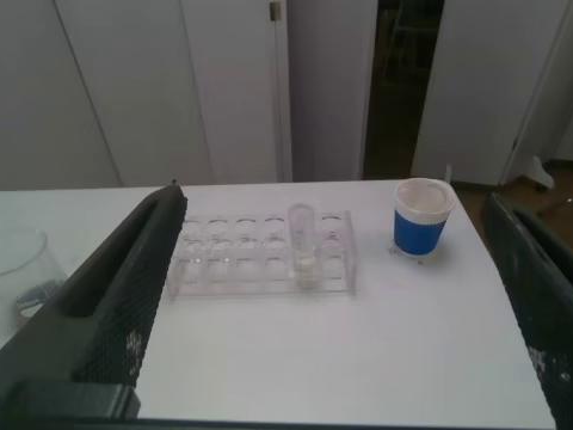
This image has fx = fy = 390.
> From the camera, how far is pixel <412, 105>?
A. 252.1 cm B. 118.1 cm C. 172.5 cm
A
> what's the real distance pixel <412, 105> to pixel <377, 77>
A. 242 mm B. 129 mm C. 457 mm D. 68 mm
C
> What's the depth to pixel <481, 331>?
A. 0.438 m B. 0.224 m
A
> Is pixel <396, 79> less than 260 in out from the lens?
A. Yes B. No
A
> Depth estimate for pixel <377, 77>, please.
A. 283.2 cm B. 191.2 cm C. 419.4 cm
A
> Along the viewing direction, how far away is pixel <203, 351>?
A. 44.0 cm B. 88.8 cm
A
